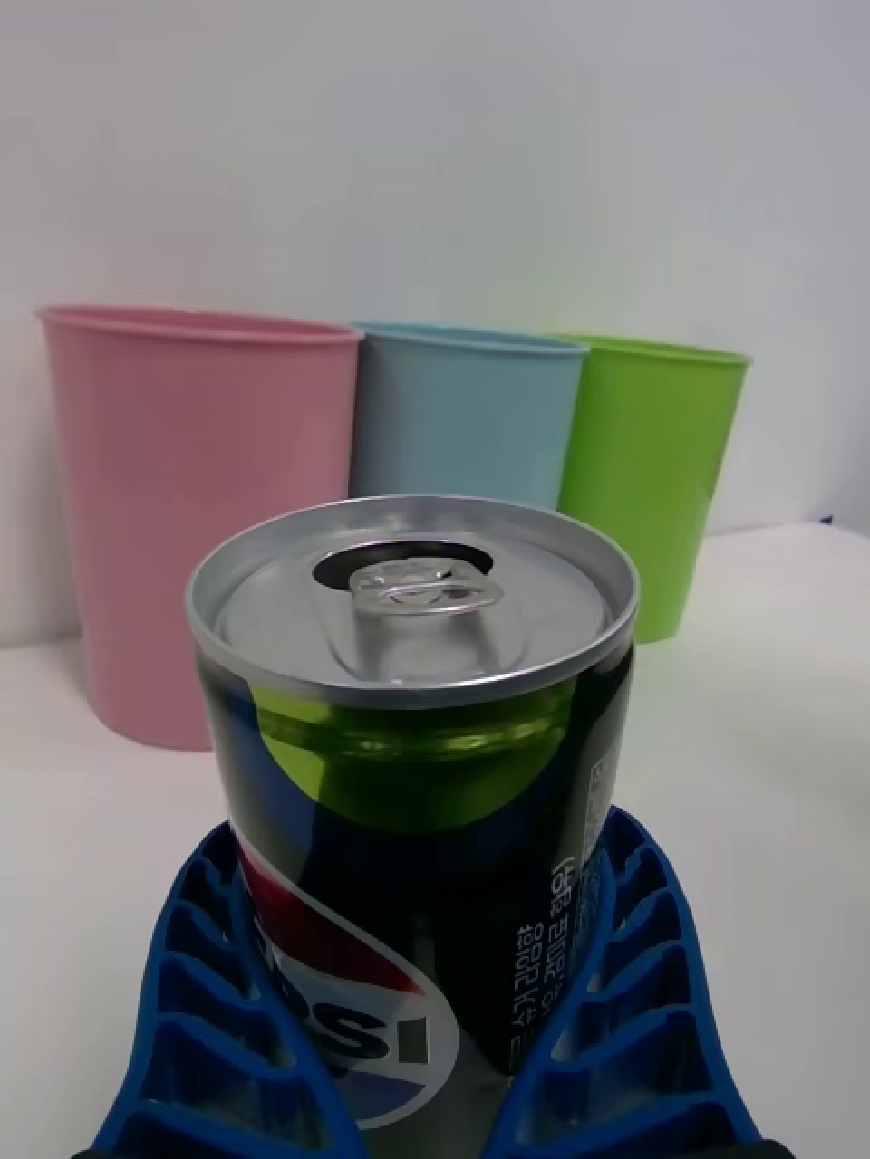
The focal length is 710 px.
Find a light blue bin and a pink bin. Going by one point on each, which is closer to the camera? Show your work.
Light blue bin: pixel (417, 408), depth: about 41.5 cm
Pink bin: pixel (162, 440), depth: about 33.1 cm
Compare the depths: 33.1 < 41.5
Closer to the camera: pink bin
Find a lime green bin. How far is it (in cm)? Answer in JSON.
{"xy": [647, 444], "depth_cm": 50.7}
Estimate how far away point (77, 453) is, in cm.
34.8
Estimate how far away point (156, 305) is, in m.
0.449
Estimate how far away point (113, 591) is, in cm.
37.0
